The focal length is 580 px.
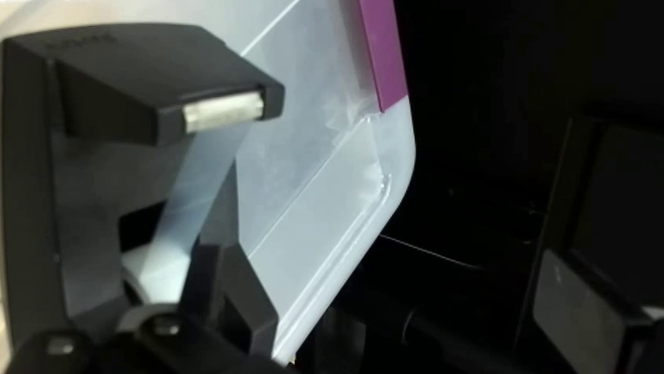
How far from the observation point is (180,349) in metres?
0.104

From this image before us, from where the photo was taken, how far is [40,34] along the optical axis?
0.433 feet

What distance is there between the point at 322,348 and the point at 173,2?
0.801 m

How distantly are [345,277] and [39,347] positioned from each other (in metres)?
0.287

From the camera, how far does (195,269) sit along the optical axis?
13.6cm

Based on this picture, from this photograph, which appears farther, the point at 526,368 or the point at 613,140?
the point at 526,368

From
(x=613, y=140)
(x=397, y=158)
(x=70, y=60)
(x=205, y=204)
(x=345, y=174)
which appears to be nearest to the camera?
(x=70, y=60)

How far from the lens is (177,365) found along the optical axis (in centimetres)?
9.8

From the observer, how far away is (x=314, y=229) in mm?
334

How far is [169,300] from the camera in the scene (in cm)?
16.5

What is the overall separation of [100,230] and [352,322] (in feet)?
2.377

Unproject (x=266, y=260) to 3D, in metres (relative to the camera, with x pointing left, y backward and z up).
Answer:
(0.035, -0.308, -0.040)

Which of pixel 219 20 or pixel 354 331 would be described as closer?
pixel 219 20

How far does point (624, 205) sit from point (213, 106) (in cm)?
52.9

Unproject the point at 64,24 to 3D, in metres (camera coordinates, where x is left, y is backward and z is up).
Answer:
(0.079, -0.165, 0.048)

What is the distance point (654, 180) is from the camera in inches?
21.47

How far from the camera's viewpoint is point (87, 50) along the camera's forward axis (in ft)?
0.434

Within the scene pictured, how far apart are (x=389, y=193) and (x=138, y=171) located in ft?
0.838

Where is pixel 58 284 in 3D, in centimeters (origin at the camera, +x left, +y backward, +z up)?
(6.8, -13.8, -2.4)

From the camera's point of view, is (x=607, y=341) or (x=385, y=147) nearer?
(x=607, y=341)

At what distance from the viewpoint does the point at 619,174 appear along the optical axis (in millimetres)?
565

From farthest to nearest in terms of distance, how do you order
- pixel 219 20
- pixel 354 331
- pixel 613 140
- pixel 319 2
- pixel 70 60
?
pixel 354 331
pixel 613 140
pixel 319 2
pixel 219 20
pixel 70 60
